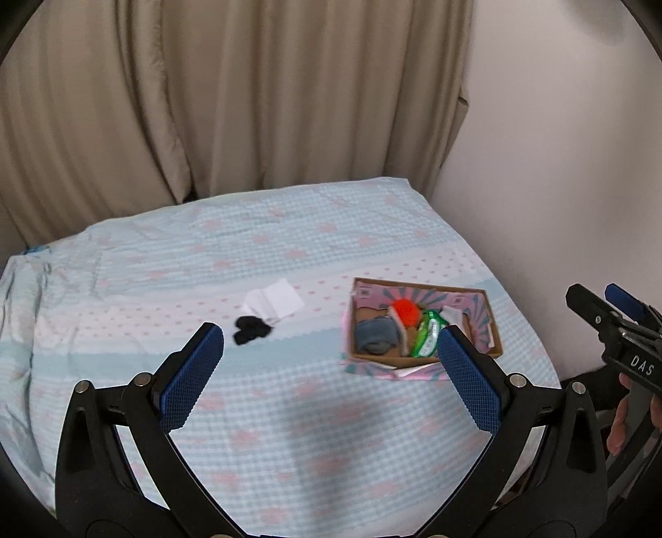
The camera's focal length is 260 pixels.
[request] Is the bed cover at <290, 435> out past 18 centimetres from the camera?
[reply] Yep
